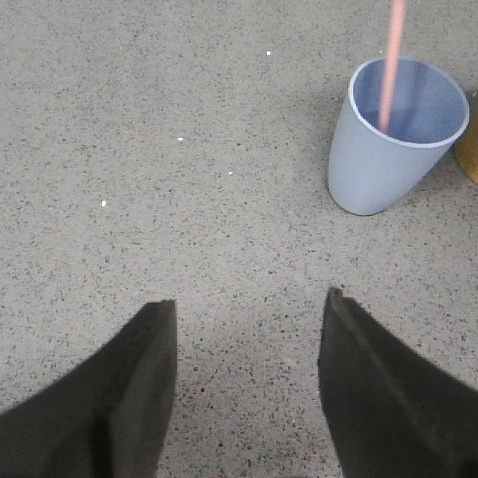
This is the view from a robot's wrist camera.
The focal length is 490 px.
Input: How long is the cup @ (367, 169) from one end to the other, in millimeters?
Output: About 115 millimeters.
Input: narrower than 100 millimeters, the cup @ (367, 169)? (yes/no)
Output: Yes.
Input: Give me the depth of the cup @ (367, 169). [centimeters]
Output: About 32.3 centimeters.
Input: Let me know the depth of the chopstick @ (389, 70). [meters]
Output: About 0.313 meters.
